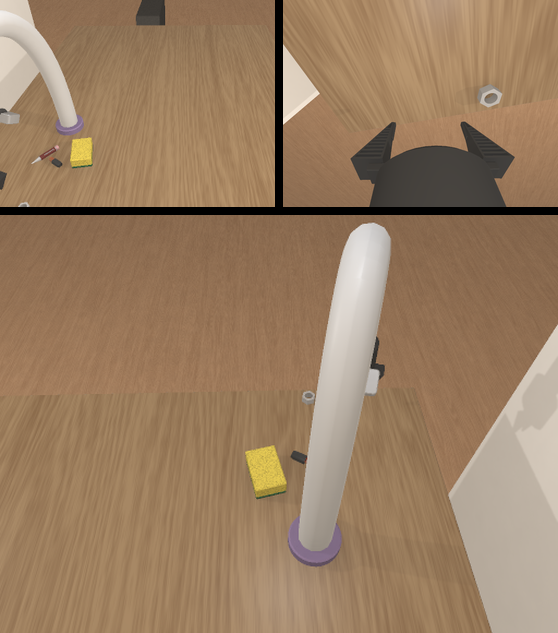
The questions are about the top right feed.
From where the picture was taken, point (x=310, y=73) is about 19.6 centimeters away.
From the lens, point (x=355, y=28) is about 16.2 centimeters away.
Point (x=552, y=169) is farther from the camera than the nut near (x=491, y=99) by 151.4 centimeters.
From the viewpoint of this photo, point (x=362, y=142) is 154.8 centimeters away.
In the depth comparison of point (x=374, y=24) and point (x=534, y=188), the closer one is point (x=374, y=24).
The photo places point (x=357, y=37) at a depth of 16.8 centimeters.
